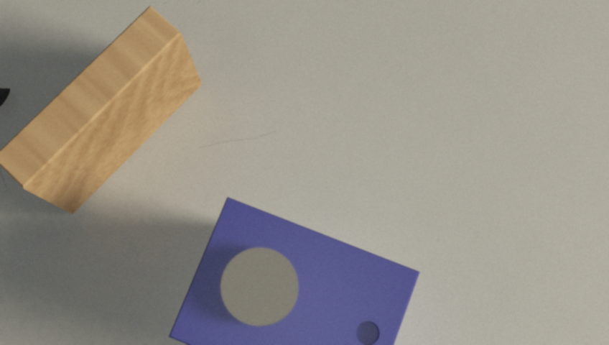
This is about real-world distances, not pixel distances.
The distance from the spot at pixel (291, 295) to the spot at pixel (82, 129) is 10.3 cm.
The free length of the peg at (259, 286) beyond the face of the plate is 0.8 cm.
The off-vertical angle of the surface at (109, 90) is 90°.
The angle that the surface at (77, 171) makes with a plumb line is 0°.
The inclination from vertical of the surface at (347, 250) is 90°.
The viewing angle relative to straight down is 12°.
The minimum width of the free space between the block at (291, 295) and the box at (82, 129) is 6.0 cm.
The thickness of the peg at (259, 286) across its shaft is 2.6 cm.
